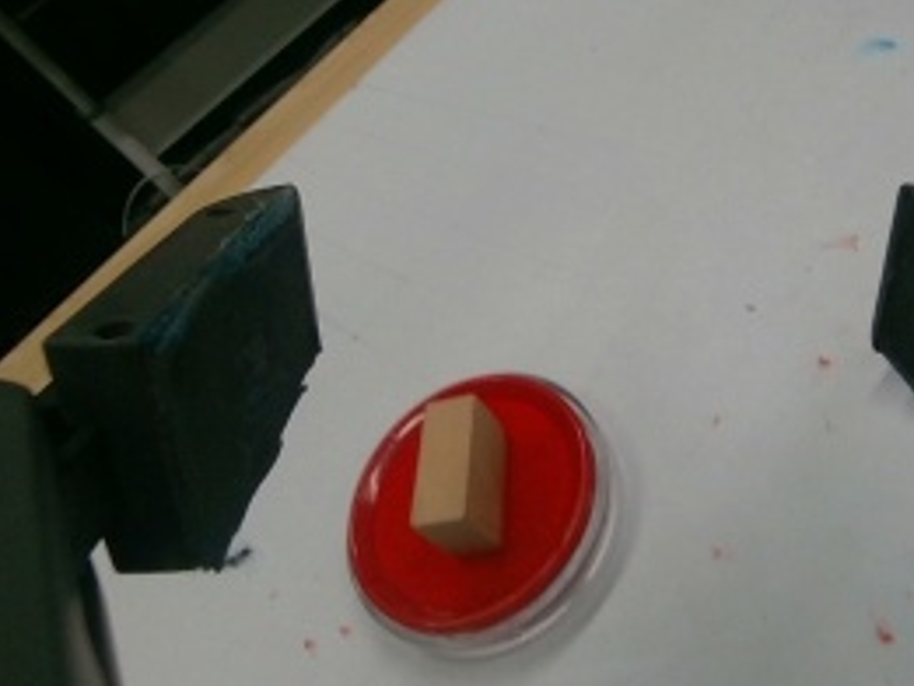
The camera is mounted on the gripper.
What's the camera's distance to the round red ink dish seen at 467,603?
It's about 192 mm away.
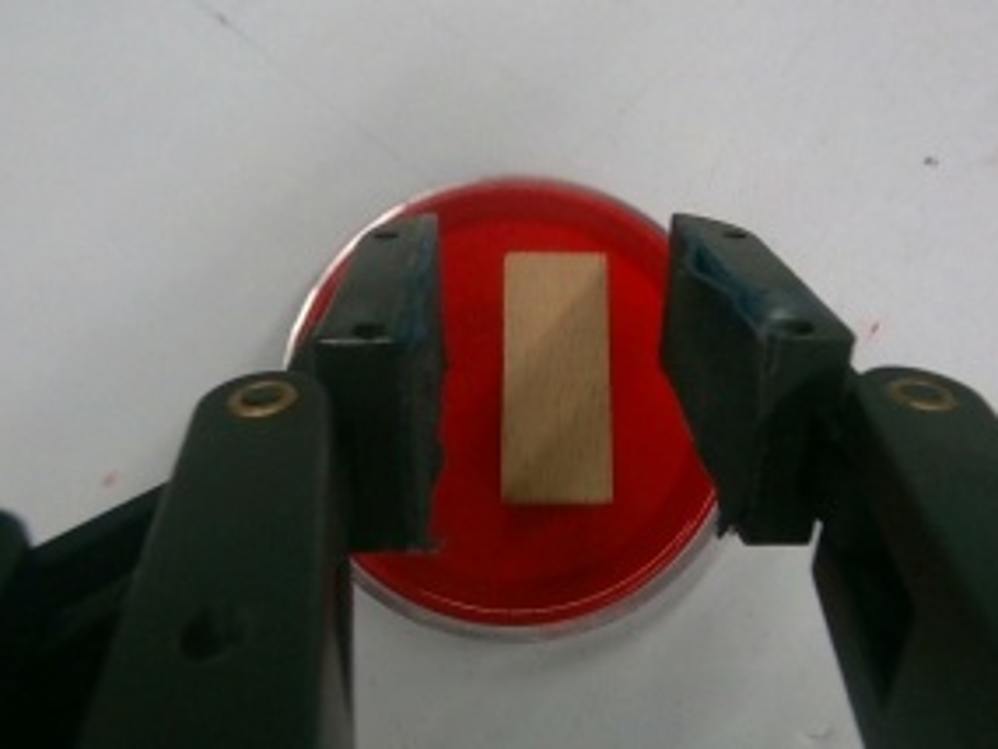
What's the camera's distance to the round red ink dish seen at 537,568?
It's about 122 mm away.
